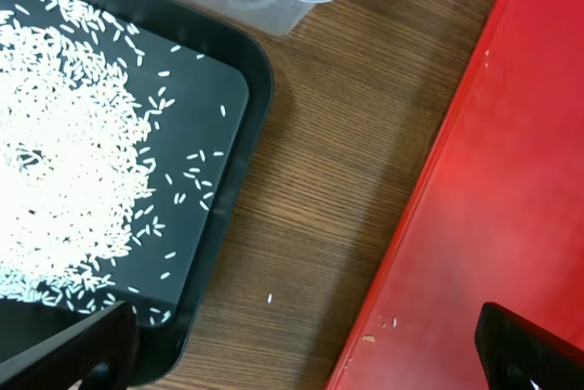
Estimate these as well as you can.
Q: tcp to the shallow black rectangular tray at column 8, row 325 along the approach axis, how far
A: Only counting the approach direction, the shallow black rectangular tray at column 8, row 325 is forward of the fingertip plane by 7 cm.
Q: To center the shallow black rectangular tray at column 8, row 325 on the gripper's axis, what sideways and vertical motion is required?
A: The in-plane displacement from the gripper axis to the shallow black rectangular tray at column 8, row 325 amounts to 16 cm left and 7 cm down.
